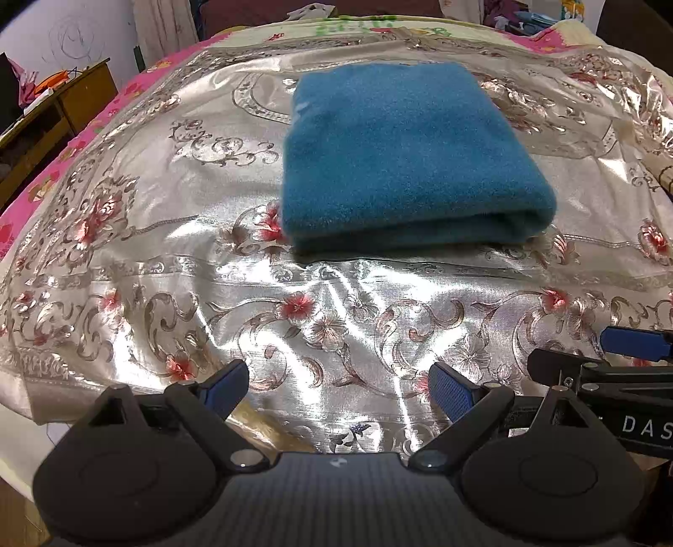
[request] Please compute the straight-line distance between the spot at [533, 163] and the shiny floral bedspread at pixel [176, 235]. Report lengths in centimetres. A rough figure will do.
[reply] Roughly 31 centimetres.
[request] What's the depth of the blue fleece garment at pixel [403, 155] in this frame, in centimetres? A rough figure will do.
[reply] I'd estimate 21 centimetres.
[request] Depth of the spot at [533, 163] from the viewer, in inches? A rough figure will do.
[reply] The depth is 8 inches.
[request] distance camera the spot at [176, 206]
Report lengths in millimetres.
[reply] Estimated at 268 millimetres.
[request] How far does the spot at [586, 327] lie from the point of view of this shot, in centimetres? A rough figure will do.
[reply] About 17 centimetres.
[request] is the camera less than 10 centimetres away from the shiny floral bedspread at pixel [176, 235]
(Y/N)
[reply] N
